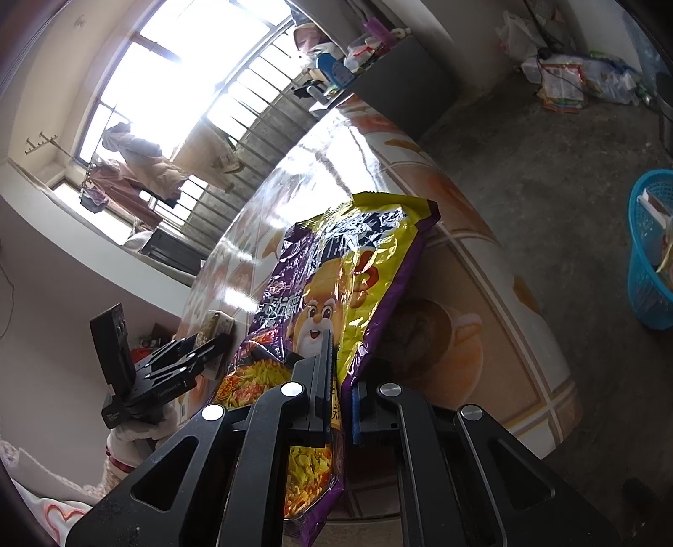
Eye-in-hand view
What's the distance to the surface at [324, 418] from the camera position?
roughly 72 mm

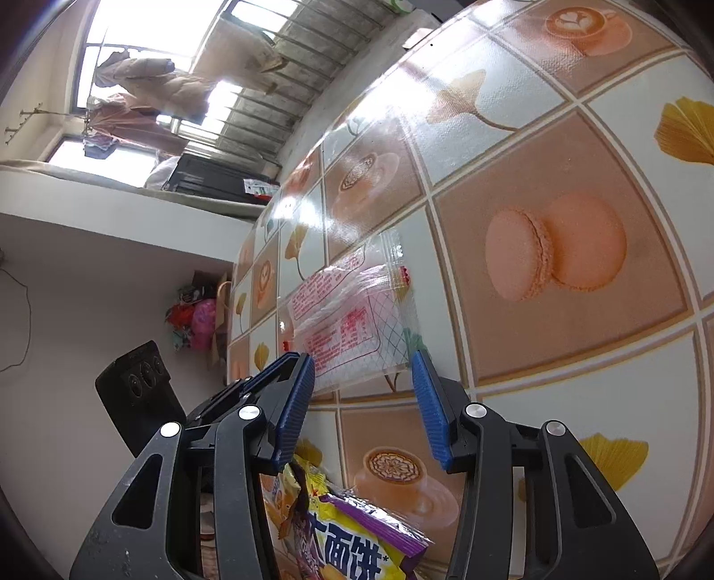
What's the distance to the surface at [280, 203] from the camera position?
roughly 338 mm

